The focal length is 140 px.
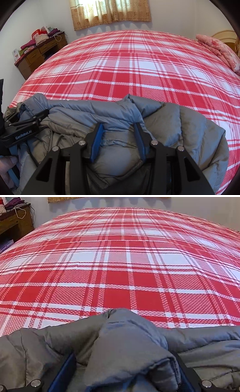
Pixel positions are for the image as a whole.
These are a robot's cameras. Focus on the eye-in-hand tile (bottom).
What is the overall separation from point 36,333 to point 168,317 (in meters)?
0.139

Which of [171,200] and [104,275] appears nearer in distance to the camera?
[104,275]

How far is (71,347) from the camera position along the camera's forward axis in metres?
0.108

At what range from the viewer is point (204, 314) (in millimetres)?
155

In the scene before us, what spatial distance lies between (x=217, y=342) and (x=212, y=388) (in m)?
0.063

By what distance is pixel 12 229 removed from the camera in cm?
127.8

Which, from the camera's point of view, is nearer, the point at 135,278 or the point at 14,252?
the point at 135,278

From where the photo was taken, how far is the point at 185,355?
0.103 metres

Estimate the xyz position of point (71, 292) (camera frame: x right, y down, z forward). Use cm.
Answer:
(-6.5, -0.3, 18.6)

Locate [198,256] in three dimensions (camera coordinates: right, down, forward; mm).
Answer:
(174, -91, 279)

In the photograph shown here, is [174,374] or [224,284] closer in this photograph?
[174,374]

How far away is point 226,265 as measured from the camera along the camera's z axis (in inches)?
10.31

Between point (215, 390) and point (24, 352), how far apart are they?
15.0 cm

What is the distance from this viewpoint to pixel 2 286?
210 mm

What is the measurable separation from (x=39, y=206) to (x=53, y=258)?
1.898m

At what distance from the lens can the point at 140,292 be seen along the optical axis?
183mm

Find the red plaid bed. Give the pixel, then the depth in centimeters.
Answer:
(119, 268), 22.8 centimeters

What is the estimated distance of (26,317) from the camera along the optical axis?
155 millimetres
